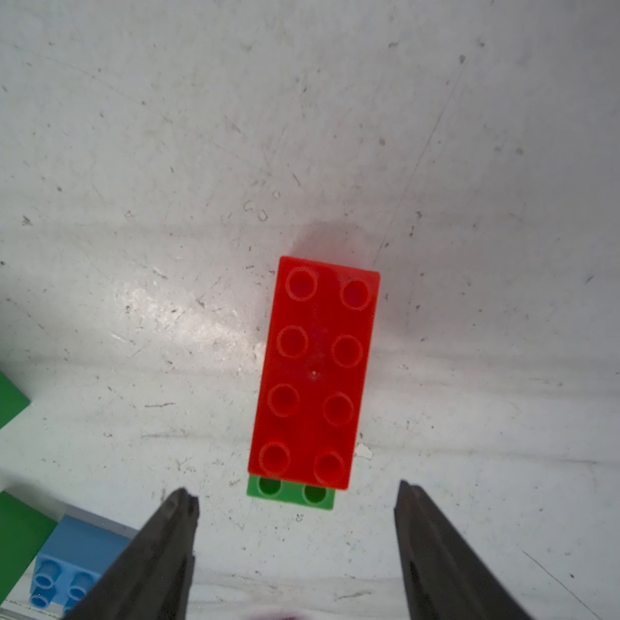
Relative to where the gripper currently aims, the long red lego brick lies 0.005 metres right and 0.031 metres up.
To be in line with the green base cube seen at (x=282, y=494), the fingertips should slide 0.005 metres left.
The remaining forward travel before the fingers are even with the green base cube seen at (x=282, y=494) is 0.016 metres.
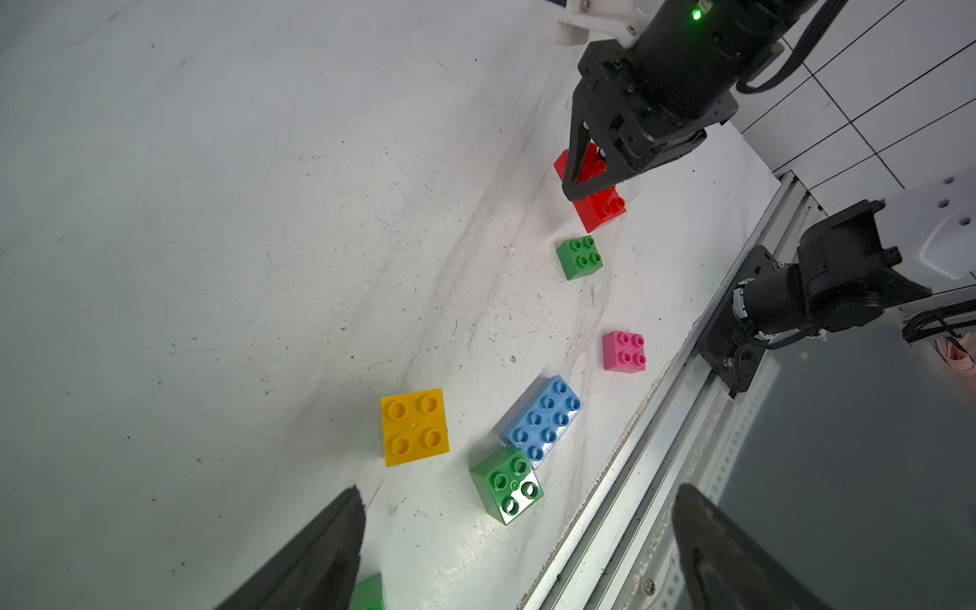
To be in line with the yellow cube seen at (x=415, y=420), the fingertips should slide 0.045 metres left.
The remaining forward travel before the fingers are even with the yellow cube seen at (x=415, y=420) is 0.068 metres.
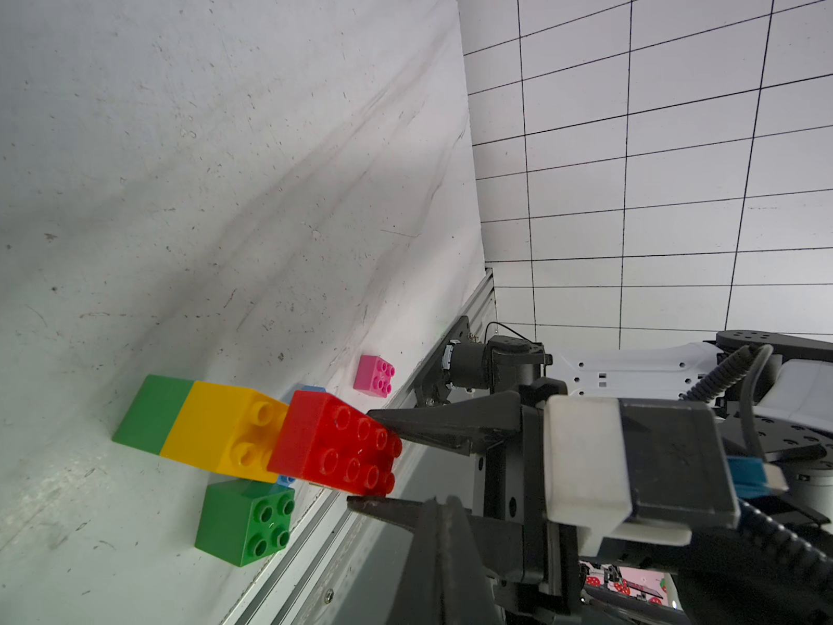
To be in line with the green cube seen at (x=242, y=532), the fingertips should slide 0.099 metres left.
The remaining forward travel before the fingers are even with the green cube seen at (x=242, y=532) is 0.055 metres.
